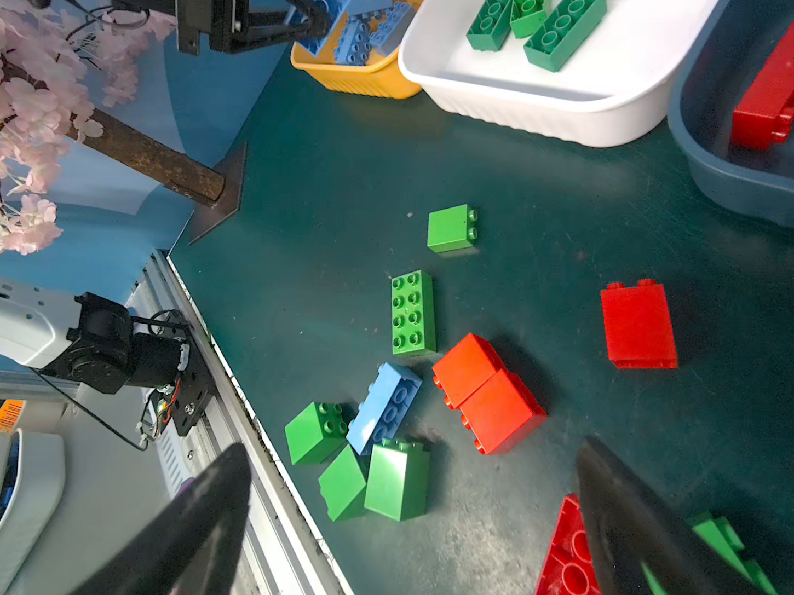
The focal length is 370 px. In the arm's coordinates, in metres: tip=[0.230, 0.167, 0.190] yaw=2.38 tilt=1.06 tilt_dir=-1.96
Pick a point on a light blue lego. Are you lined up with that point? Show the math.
Light blue lego: at (392, 393)
Going straight down, the gripper lands at: (559, 455)
Error right in the picture ≈ -0.106 m
Error up in the picture ≈ 0.040 m
Picture right, in the arm's axes = (cos(yaw), sin(yaw)) = (cos(2.38), sin(2.38)) = (-0.724, 0.690)
Picture up, in the arm's axes = (-sin(yaw), cos(yaw)) = (-0.690, -0.724)
Move = error right × picture right + error up × picture up = -0.106 × (-0.724, 0.690) + 0.040 × (-0.690, -0.724) = (0.049, -0.102) m
Target = tip + move = (0.230, 0.167) + (0.049, -0.102) = (0.279, 0.065) m
Distance to move = √(0.049² + (-0.102)²) = 0.113 m
Lined up (within 0.02 m)? 0.113 ≥ 0.02, so no
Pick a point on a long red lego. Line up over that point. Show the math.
Long red lego: at (790, 78)
Going straight down, the gripper lands at: (559, 455)
Error right in the picture ≈ 0.163 m
Error up in the picture ≈ 0.168 m
Picture right, in the arm's axes = (cos(yaw), sin(yaw)) = (cos(2.38), sin(2.38)) = (-0.724, 0.690)
Picture up, in the arm's axes = (-sin(yaw), cos(yaw)) = (-0.690, -0.724)
Move = error right × picture right + error up × picture up = 0.163 × (-0.724, 0.690) + 0.168 × (-0.690, -0.724) = (-0.234, -0.009) m
Target = tip + move = (0.230, 0.167) + (-0.234, -0.009) = (-0.004, 0.158) m
Distance to move = √((-0.234)² + (-0.009)²) = 0.234 m
Lined up before the move (within 0.02 m)? 0.234 ≥ 0.02, so no
